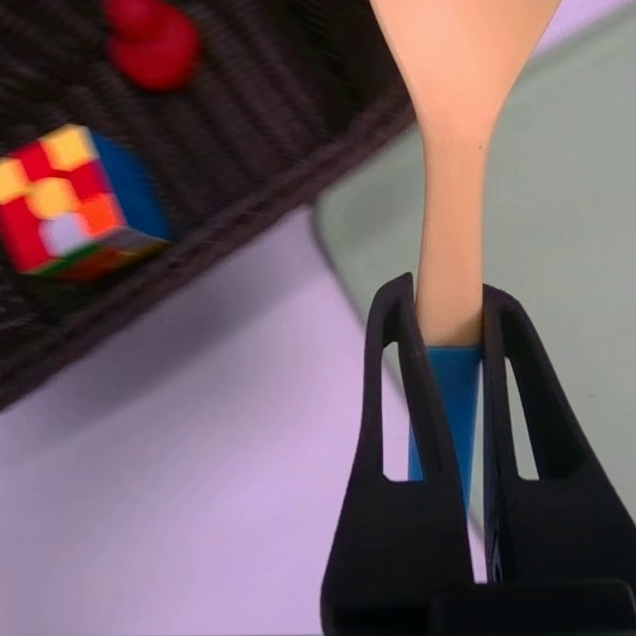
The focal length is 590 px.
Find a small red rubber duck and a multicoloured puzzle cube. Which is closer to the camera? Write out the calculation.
Small red rubber duck: at (155, 37), depth ~ 31.5 cm
Multicoloured puzzle cube: at (79, 222), depth ~ 28.4 cm
Compare the depths: 28.4 < 31.5
Closer: multicoloured puzzle cube
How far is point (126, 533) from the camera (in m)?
0.352
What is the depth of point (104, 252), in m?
0.307
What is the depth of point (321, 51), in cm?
33.7
